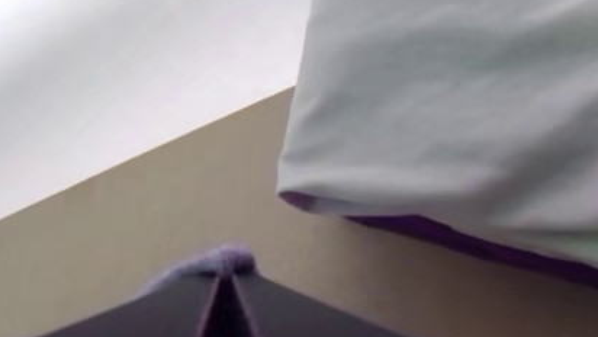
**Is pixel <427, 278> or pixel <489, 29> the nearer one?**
Pixel <489, 29>

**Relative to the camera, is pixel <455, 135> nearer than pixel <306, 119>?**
Yep

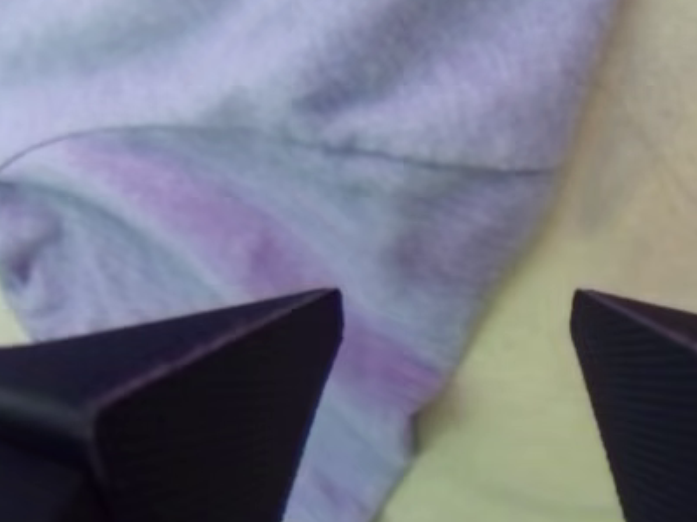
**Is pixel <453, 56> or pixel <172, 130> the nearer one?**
Pixel <453, 56>

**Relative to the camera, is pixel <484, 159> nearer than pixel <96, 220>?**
Yep

